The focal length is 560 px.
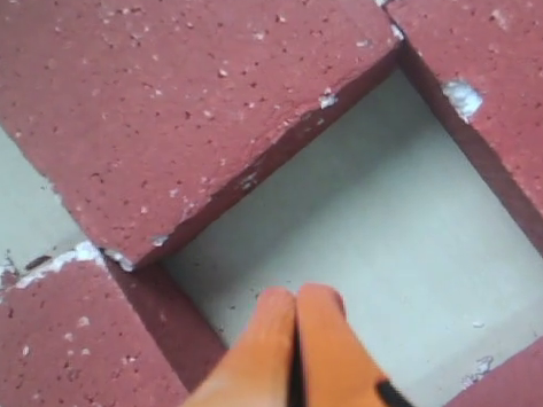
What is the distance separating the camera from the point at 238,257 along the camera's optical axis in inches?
9.09

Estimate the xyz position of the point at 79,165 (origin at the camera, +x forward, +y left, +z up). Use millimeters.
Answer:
(188, 62, 12)

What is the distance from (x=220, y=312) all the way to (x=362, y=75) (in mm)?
114

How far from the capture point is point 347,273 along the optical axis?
222mm

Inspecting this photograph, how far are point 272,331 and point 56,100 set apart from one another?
0.130 meters

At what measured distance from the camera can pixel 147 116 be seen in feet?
0.603

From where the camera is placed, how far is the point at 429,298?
0.216 m

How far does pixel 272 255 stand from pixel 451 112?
90mm

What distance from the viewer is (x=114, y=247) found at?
0.616 ft

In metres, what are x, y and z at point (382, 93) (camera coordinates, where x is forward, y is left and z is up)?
(0.217, -0.043, 0.043)

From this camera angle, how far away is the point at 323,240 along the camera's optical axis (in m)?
0.223

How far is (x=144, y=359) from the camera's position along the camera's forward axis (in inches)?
7.38

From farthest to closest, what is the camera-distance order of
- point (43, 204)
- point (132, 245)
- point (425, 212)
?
point (43, 204) → point (425, 212) → point (132, 245)

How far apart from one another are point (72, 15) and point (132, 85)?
0.031 metres

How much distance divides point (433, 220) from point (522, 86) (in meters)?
0.067

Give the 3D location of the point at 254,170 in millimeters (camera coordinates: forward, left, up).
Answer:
(190, 6, 11)

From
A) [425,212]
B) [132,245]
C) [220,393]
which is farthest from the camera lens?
[425,212]

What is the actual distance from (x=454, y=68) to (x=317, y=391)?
0.121 meters

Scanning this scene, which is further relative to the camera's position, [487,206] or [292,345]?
[487,206]

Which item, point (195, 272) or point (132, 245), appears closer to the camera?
point (132, 245)

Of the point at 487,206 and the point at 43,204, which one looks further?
the point at 43,204

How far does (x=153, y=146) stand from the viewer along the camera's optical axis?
0.603 feet

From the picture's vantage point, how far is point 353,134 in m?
0.220
